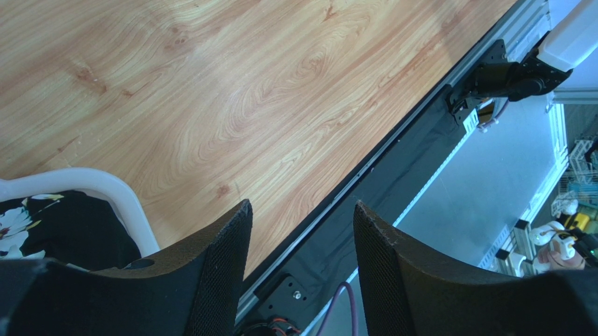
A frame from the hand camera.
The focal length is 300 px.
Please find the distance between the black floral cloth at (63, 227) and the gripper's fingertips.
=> about 13.9 cm
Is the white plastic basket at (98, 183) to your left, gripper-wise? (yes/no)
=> yes
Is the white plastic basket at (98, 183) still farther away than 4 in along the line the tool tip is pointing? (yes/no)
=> no
